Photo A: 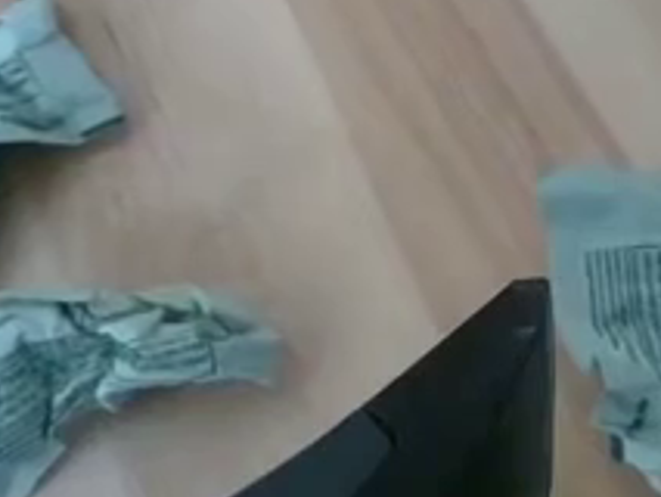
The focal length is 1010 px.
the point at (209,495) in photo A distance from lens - 5.4 inches
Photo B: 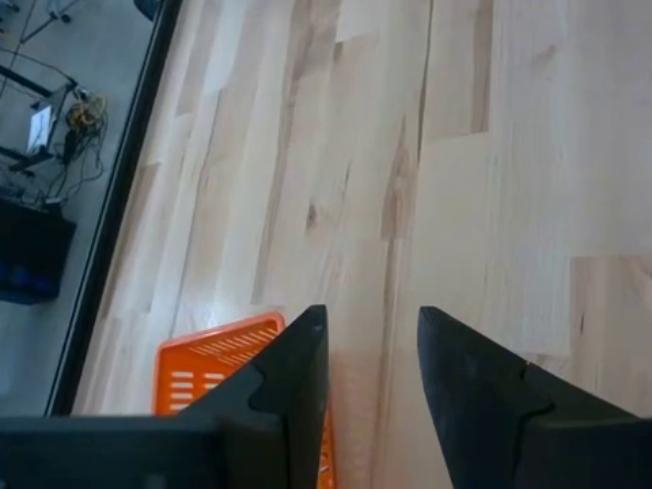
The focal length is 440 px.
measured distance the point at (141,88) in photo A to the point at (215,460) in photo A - 2.2 inches
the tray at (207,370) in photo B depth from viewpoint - 12.2 inches
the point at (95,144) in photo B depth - 102.4 inches
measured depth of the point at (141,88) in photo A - 6.3 inches
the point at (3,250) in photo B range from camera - 85.7 inches
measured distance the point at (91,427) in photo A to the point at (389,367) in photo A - 1.6 inches
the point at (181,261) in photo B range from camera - 15.9 inches
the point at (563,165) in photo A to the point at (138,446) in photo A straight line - 2.6 inches
